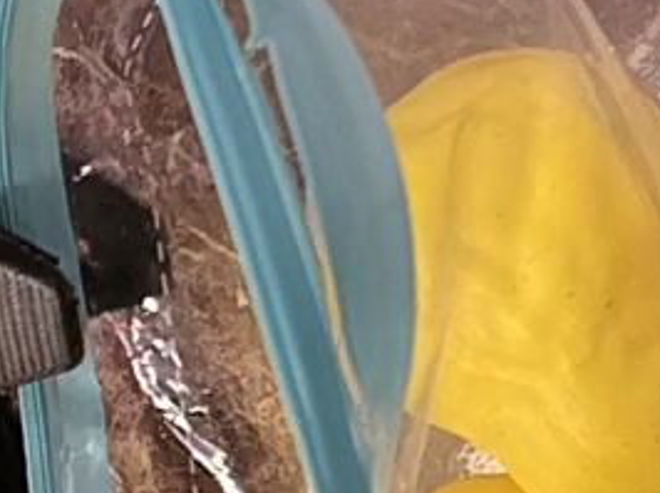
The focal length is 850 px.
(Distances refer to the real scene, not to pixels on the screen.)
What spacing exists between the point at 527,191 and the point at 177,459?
0.270m

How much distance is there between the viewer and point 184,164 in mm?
381

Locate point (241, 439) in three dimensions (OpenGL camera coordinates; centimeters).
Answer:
(-3.6, -7.8, -33.7)

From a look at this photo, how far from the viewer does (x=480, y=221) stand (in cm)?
14.1

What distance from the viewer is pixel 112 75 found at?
1.431 ft

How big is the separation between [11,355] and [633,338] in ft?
0.336

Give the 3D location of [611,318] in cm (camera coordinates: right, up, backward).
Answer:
(4.8, -1.3, -13.9)

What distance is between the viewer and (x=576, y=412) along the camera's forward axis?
0.139 metres

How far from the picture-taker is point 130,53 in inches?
16.77

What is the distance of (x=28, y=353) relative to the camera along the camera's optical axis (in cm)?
11.9

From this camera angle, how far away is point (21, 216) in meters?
0.135

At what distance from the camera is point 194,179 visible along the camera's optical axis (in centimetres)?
37.4

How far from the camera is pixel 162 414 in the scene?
377mm

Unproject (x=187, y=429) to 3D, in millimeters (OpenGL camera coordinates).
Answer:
(-62, -80, -363)

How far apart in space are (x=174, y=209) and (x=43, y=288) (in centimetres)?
27.1
